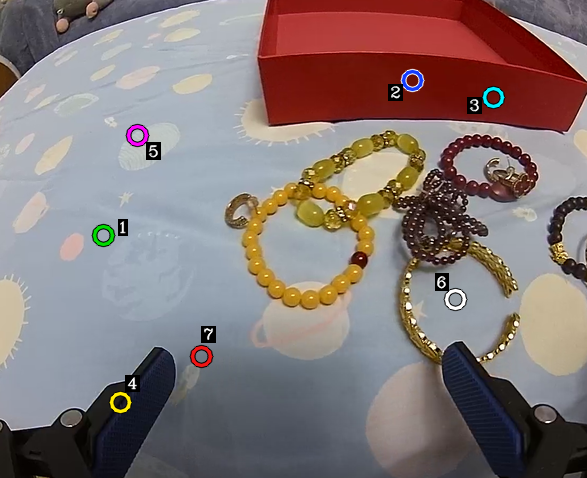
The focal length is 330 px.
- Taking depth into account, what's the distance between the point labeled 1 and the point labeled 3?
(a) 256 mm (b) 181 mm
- a
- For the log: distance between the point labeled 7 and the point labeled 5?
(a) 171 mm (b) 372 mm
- a
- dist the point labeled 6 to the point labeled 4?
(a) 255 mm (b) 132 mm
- b
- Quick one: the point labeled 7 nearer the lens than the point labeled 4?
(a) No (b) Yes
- a
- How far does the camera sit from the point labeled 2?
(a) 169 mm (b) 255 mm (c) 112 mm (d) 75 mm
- a
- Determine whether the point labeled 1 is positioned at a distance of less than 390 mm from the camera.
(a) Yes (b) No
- a
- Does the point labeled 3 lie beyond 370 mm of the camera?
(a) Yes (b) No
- b
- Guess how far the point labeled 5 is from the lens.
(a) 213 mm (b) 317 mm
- a
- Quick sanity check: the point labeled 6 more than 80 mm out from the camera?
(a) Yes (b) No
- a
